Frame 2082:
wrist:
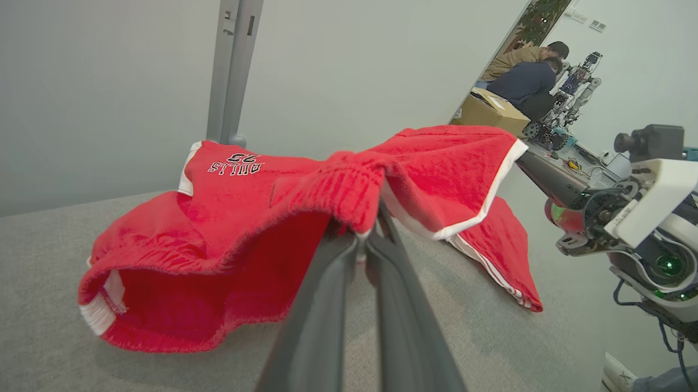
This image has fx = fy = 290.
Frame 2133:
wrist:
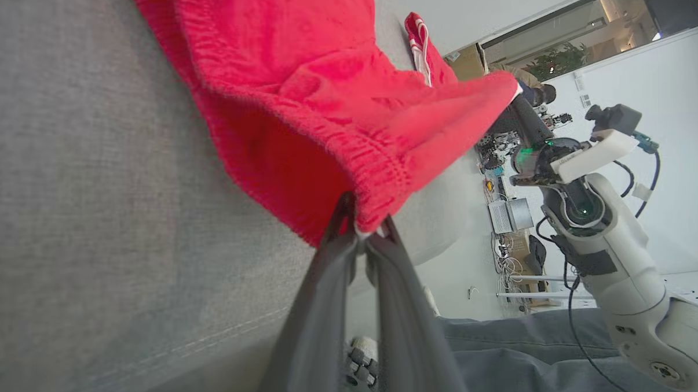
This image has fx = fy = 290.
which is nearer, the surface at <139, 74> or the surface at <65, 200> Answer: The surface at <65, 200> is closer.
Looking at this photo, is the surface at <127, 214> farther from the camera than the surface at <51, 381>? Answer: Yes.
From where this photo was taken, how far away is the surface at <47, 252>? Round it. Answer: Looks like 0.09 meters.
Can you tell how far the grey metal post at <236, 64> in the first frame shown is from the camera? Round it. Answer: The camera is 0.52 meters from the grey metal post at <236, 64> in the first frame shown.
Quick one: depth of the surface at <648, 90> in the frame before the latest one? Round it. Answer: The depth is 2.28 meters.
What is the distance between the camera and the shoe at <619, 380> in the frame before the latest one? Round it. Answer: 0.75 meters, roughly.
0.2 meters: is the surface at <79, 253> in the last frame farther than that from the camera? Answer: No.
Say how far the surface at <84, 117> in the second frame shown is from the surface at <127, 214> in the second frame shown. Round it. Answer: Somewhere around 0.04 meters.
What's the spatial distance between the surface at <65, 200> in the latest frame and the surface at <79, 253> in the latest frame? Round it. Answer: Just about 0.02 meters.
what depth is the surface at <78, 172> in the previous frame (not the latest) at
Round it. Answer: It's roughly 0.45 meters from the lens.
